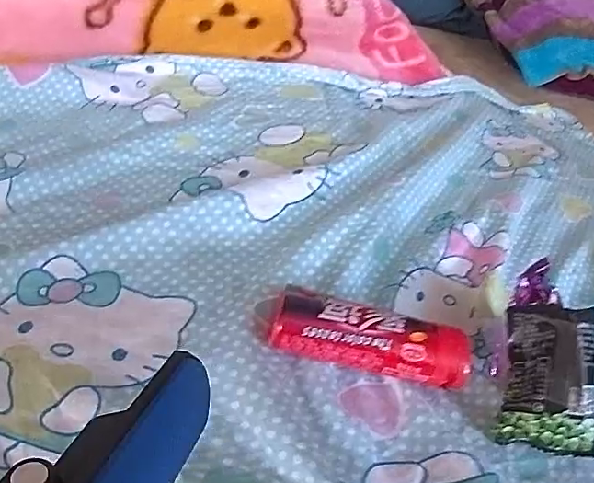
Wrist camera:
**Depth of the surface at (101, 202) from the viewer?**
30.6 cm

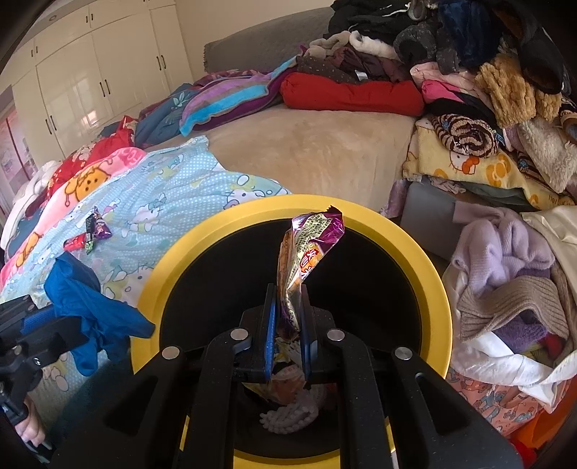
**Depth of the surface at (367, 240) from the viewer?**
21.5 cm

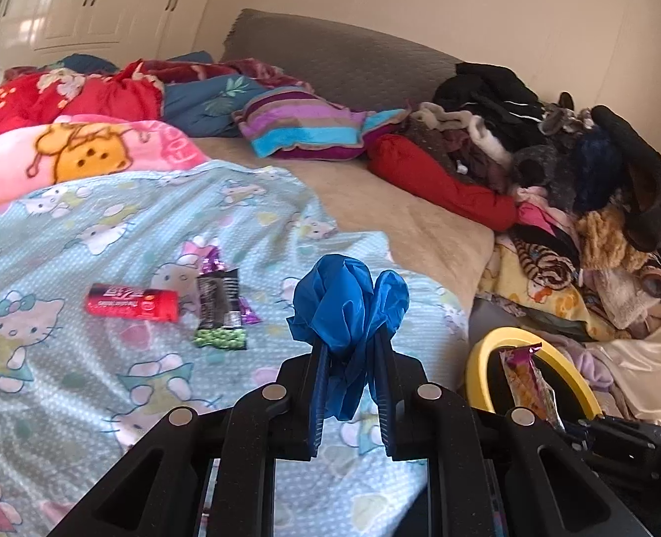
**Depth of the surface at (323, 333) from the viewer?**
10.5 cm

